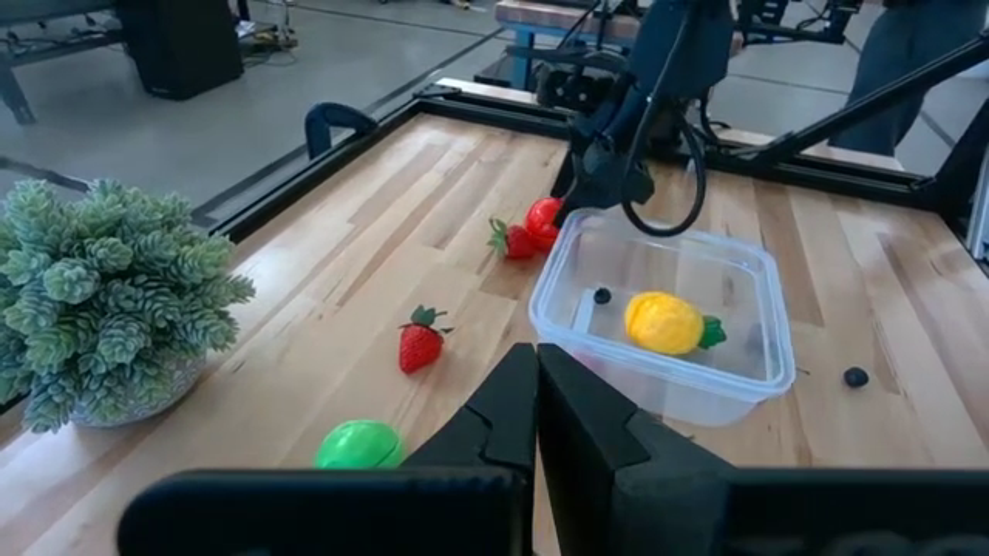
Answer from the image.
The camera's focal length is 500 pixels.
Operator: Which direction, left or right from the camera's perspective, does the red tomato at pixel (544, 209) travel if someone pushes it directly toward the bushy grey-green plant?
Robot: left
Operator: After the strawberry at pixel (421, 346) and the yellow fruit at pixel (668, 326) trade places, the yellow fruit at pixel (668, 326) ends up on which side of where it started in the image, left or right?
Robot: left
Operator: If the bushy grey-green plant and the red tomato at pixel (544, 209) got mixed up and traded places, where would the bushy grey-green plant sit relative to the red tomato at pixel (544, 209) afterward, right or left?
Robot: right
Operator: When listing objects in order starting from the image's right edge, does the yellow fruit at pixel (668, 326) come after or before the gripper?
Robot: before
Operator: With only the camera's flash lighting them and equally reflective surfaces, which should I tell someone will look brighter, the yellow fruit at pixel (668, 326) or the bushy grey-green plant?
Robot: the bushy grey-green plant
Operator: If you cropped rows off the bottom of the photo one at a time, which of the yellow fruit at pixel (668, 326) or the red tomato at pixel (544, 209) would disappear first?
Robot: the yellow fruit
